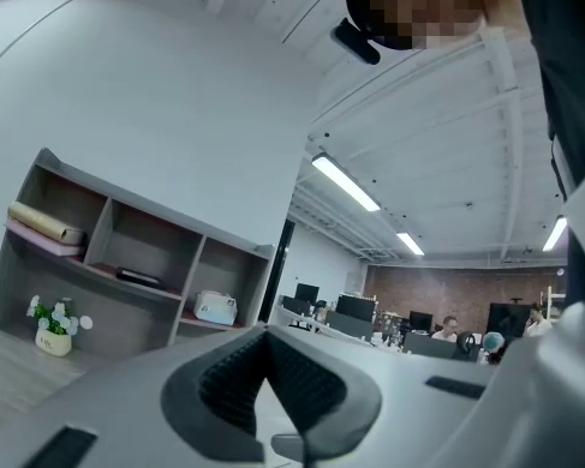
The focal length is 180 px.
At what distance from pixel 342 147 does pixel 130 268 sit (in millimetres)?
2302

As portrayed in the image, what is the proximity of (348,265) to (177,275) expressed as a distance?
501.3cm

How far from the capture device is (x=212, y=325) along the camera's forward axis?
49.6 centimetres

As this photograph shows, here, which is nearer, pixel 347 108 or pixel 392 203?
pixel 347 108

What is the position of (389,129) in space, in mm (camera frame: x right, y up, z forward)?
(1015, 1062, 1643)

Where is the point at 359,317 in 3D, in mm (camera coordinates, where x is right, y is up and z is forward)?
(954, -1139, 2345)

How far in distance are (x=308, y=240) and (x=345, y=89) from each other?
10.891 feet

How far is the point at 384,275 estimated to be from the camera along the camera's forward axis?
5.096 m

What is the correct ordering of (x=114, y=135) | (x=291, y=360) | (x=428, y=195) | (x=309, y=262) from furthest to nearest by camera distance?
(x=309, y=262)
(x=428, y=195)
(x=114, y=135)
(x=291, y=360)

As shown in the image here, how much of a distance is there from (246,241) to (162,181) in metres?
0.397

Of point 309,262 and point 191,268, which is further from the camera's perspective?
point 309,262

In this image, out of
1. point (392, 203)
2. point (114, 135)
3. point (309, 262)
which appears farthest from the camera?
point (309, 262)

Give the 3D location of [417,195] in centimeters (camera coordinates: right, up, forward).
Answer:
(188.2, 58.5, 249.6)

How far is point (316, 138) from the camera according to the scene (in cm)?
203.9

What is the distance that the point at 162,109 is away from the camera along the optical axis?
530mm

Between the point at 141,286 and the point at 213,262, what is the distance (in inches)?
10.99

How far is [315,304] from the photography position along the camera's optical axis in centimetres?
321.1

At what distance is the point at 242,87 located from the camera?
0.764 metres

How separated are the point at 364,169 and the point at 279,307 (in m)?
2.993

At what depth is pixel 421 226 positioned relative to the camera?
328.6cm

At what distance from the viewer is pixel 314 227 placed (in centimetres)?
417.4

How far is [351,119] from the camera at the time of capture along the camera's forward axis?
1672 millimetres

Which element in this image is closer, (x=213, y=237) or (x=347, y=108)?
(x=213, y=237)
